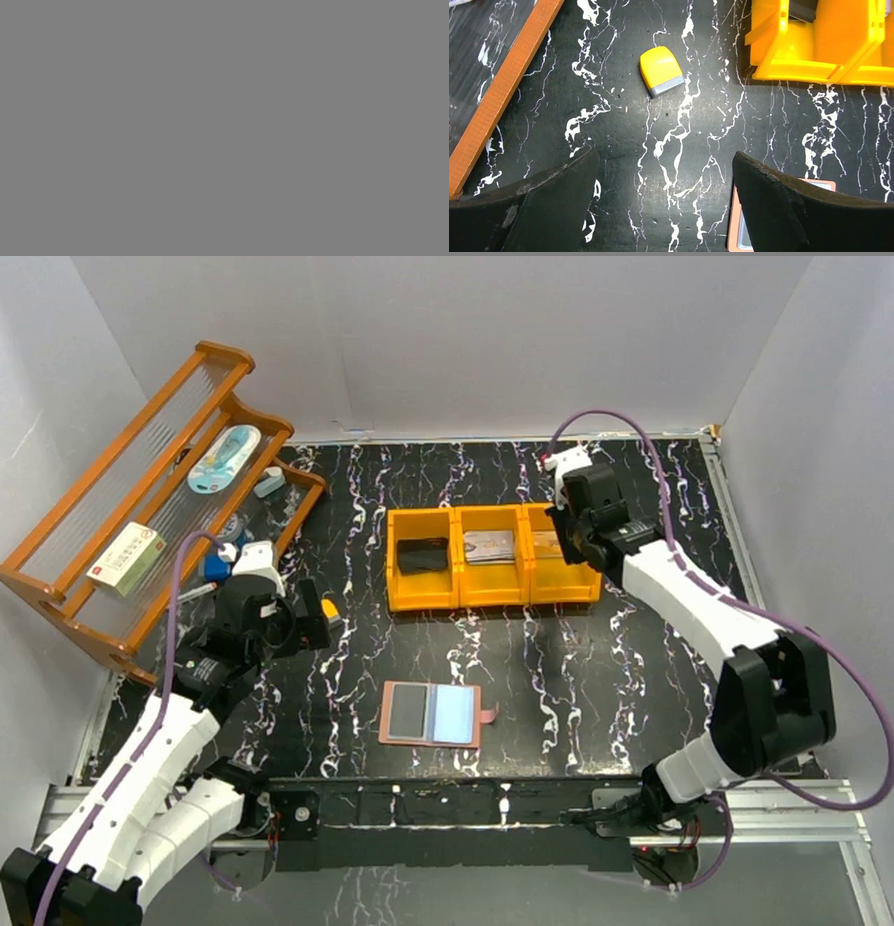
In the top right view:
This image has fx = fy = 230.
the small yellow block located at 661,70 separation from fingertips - 14.5 centimeters
